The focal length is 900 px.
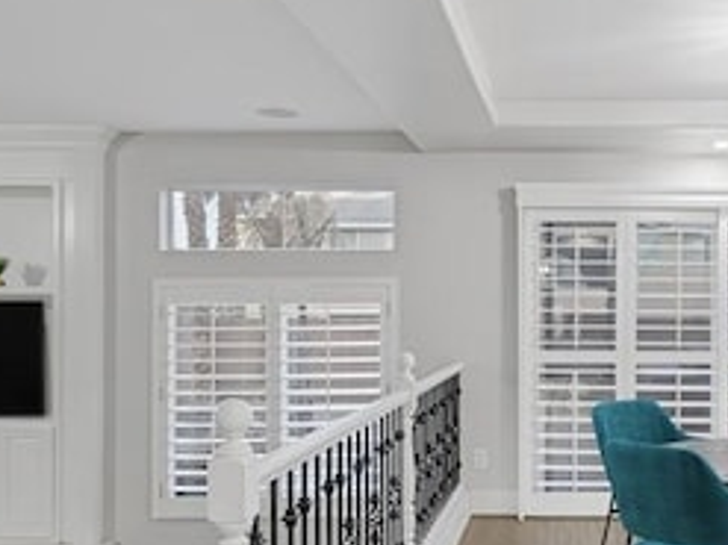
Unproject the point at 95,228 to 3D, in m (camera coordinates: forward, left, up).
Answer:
(5.85, 1.51, 0.25)

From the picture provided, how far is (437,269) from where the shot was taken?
580cm

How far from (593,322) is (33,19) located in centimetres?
342

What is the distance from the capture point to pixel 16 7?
12.2 ft

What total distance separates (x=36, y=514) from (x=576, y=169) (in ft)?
12.5

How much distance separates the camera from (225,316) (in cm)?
587

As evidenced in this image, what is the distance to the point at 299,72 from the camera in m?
4.44

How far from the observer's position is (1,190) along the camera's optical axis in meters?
6.29

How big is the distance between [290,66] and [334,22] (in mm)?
1166

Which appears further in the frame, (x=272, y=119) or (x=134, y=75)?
(x=272, y=119)

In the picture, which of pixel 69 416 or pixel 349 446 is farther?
pixel 69 416

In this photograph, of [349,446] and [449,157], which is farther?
[449,157]

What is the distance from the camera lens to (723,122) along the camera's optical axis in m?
4.77

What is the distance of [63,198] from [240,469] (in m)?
4.12

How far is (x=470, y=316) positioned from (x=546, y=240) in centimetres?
69

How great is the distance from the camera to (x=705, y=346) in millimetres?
5408

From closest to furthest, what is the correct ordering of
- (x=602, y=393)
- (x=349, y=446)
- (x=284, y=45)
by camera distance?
(x=349, y=446) < (x=284, y=45) < (x=602, y=393)

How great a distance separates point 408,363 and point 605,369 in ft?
6.06

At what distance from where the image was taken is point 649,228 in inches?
217

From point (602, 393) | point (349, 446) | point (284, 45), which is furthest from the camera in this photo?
point (602, 393)

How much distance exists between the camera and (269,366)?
580 cm

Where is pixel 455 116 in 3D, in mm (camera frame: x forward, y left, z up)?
(4745, -502, 814)

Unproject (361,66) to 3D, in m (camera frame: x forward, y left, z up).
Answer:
(3.81, -0.02, 0.84)
